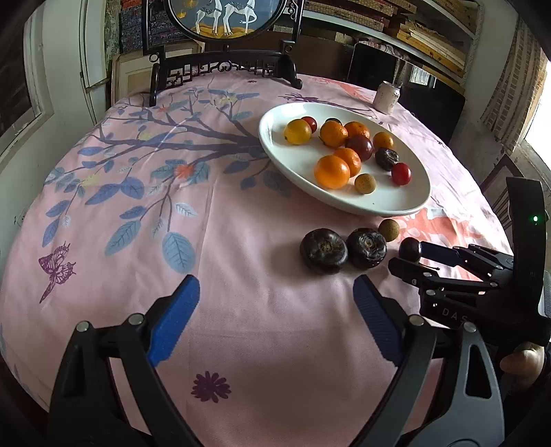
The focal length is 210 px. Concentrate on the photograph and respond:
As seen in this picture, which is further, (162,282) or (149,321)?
(162,282)

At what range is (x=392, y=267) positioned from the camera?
0.574 feet

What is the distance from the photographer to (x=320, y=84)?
1.853 feet

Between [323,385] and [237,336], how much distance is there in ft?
0.24

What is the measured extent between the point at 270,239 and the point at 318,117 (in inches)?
9.89

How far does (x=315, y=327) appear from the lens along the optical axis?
0.14 meters

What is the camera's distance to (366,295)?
97 millimetres

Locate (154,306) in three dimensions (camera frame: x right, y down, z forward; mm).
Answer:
(-56, 40, 79)

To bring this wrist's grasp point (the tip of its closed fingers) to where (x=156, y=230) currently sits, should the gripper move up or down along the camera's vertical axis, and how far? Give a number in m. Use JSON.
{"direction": "up", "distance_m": 0.023}

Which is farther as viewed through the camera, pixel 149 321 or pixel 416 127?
pixel 416 127

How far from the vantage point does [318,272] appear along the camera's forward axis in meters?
0.17

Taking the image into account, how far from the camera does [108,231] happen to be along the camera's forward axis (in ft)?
0.54

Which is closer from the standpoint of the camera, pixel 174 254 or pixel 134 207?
pixel 174 254

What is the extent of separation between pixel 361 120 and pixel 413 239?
0.832ft

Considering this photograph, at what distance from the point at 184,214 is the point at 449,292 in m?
0.23

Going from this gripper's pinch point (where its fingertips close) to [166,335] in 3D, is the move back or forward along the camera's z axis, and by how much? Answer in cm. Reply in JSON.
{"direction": "back", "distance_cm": 6.1}

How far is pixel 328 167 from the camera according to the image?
0.21 meters

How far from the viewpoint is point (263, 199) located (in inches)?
8.60

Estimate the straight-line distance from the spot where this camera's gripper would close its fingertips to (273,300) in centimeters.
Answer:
3.9

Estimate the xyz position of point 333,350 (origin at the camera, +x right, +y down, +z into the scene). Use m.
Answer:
(0.043, 0.100, 0.133)

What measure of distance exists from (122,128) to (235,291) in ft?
1.21

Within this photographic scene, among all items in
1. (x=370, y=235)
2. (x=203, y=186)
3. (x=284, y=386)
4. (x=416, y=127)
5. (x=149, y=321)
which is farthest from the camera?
(x=416, y=127)

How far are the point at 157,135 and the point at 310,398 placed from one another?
37.7cm

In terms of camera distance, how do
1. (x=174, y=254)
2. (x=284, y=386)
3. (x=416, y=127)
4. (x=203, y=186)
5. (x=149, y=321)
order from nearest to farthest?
(x=149, y=321)
(x=284, y=386)
(x=174, y=254)
(x=203, y=186)
(x=416, y=127)

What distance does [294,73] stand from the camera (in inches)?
19.05

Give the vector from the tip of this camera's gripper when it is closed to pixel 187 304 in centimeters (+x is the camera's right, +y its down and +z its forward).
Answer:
(-4.5, 1.0, -3.4)

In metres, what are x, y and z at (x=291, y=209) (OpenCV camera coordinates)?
(0.016, -0.009, 0.216)
